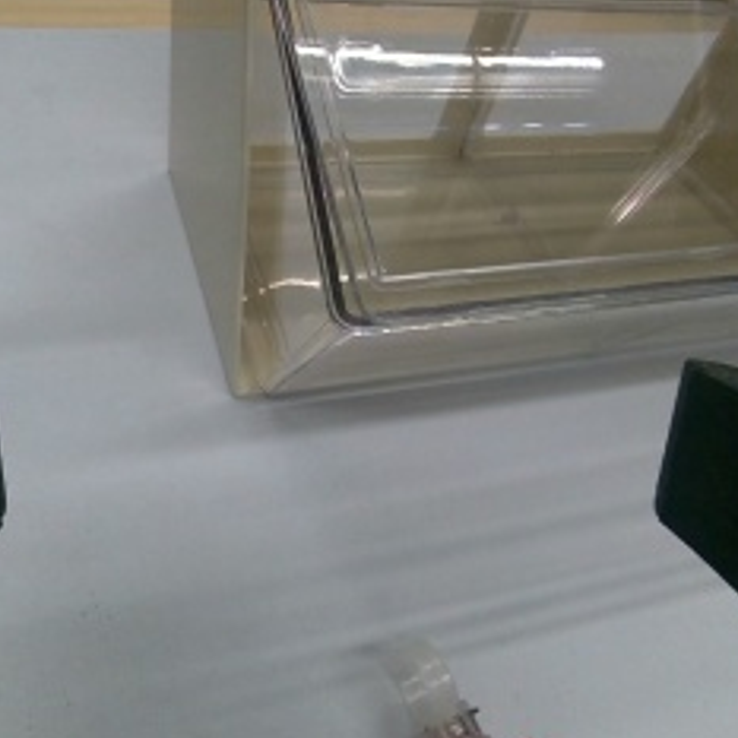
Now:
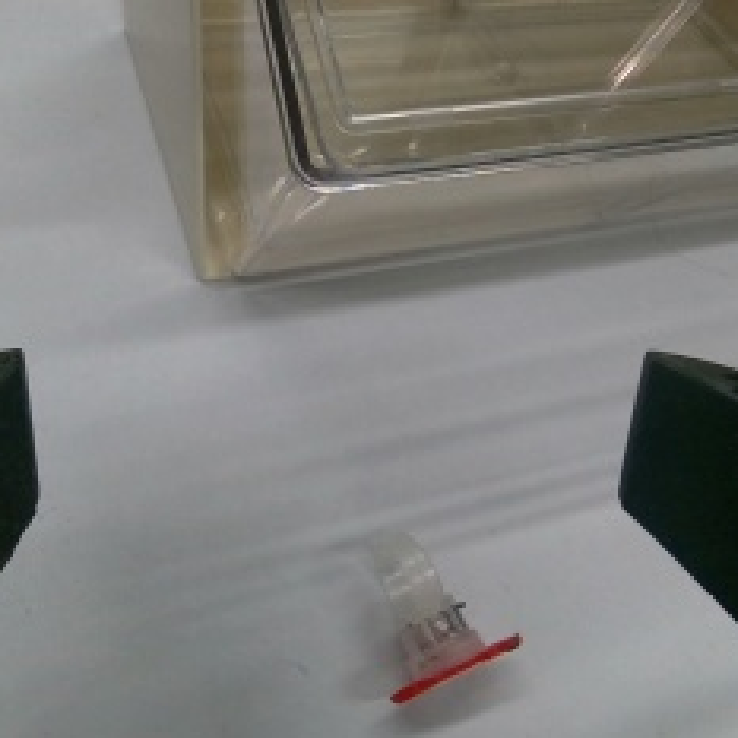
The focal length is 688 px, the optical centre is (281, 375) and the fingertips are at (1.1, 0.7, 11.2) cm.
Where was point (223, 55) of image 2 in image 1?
[266, 195]
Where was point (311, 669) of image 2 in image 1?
out of view
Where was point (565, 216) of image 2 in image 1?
[566, 346]
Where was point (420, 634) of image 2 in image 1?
out of view
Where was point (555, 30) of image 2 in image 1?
[553, 177]
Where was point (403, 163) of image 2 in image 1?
[424, 312]
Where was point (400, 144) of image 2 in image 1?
[421, 294]
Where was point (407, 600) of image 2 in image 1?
[423, 704]
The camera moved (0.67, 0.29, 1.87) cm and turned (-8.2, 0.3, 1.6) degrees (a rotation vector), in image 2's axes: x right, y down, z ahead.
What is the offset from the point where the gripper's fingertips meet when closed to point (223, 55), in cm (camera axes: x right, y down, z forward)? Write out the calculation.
Match in image 1: (266, 195)
Lens distortion: small
With the camera's turn undone = (266, 195) rotated by (8.2, -0.3, -1.6) degrees = (255, 85)
Disparity in x = 255 - 223 = 32 px
Pixels from centre = 255 - 281 = -26 px
Depth = (focal length · move right - pixels from centre · move ahead) / disparity = (688 · 0.67 - (-26) · 1.87) / 32 = (460.96 - (-48.62)) / 32 = 509.58 / 32 = 15.9 cm
Right of the camera = (x - centre x) · depth / focal length = (223 - 281) · 15.9 / 688 = -1.3 cm
Down from the camera = (y - centre y) · depth / focal length = (55 - 375) · 15.9 / 688 = -7.4 cm
From the fingertips = (right, down, depth) - fingertips = (-1.3, -7.4, 15.9) - (1.1, 0.7, 11.2) = (-2.4, -8.1, 4.7) cm
Between the fingers? no
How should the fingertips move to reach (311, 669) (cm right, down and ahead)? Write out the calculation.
Match in image 1: out of view, so can't triangulate
Depth ≈ 15.2 cm
Right of the camera = (x - centre x) · depth / focal length = (311 - 281) · 15.2 / 688 = 0.7 cm
Down from the camera = (y - centre y) · depth / focal length = (669 - 375) · 15.2 / 688 = 6.5 cm
From the fingertips = (right, down, depth) - fingertips = (0.7, 6.5, 15.2) - (1.1, 0.7, 11.2) = (-0.4, 5.8, 4.0) cm
Between the fingers? no
